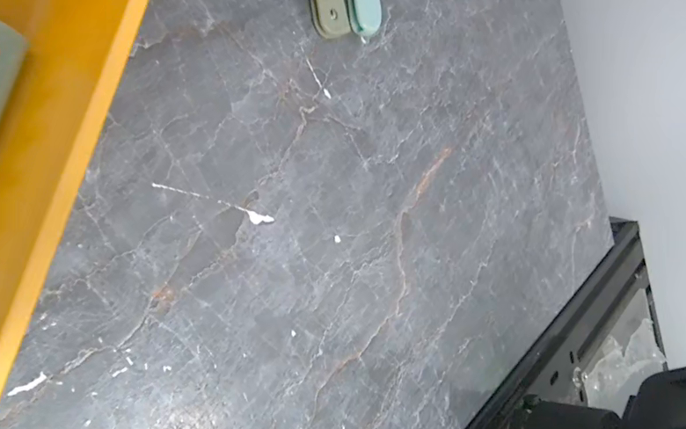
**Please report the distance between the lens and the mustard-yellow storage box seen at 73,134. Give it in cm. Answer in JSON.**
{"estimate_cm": 16.8}

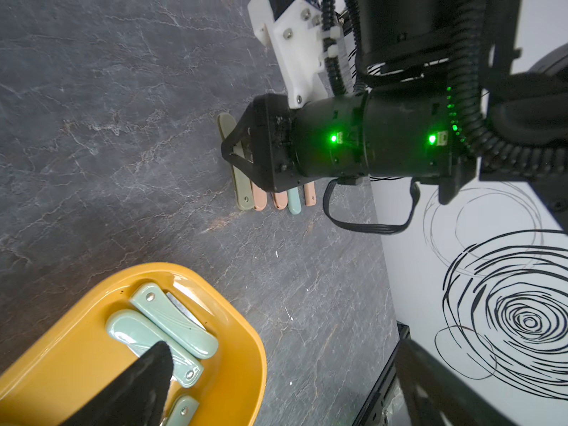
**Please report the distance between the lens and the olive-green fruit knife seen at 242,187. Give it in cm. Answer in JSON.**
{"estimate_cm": 28.8}

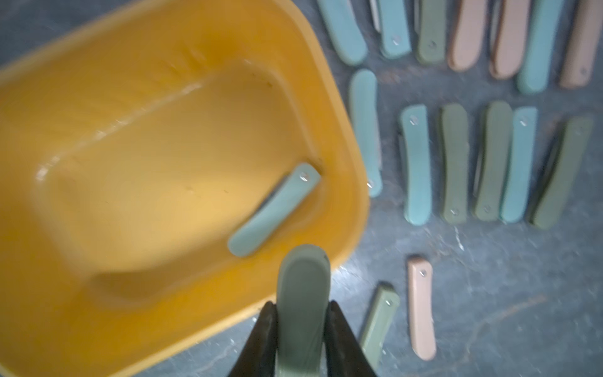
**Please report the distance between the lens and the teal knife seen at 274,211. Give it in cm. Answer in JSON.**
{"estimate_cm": 18.3}

